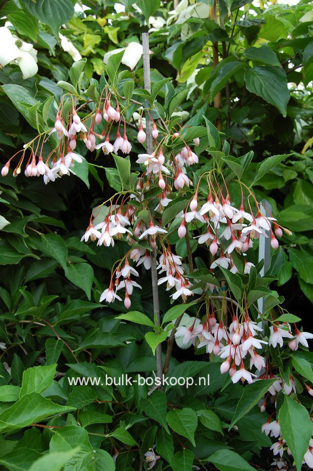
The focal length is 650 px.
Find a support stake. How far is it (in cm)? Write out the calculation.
Position in the image: (149, 150)
Opposite edges: (144, 32), (159, 378)
Apparent size = sqrt((159 - 144)^2 + (378 - 32)^2) = 346 px
Actual size: about 49.1 cm
Depth = focal length * actual size / apparent size = 650 * 49.1 / 346 = 92.2 cm
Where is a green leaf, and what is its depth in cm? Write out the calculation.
Position in the image: (250, 398)
Opposite edges: (228, 429), (266, 379)
Apparent size = sqrt((266 - 228)^2 + (429 - 379)^2) = 63 px
Actual size: about 8.0 cm
Depth = focal length * actual size / apparent size = 650 * 8.0 / 63 = 82.5 cm
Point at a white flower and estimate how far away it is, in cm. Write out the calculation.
Position in the image: (128, 55)
Opposite edges: (103, 58), (151, 51)
Apparent size = sqrt((151 - 103)^2 + (58 - 51)^2) = 49 px
Actual size: about 8.2 cm
Depth = focal length * actual size / apparent size = 650 * 8.2 / 49 = 108.8 cm
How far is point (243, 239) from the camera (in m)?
0.852
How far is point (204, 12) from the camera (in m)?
1.257
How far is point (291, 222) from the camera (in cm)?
120.6
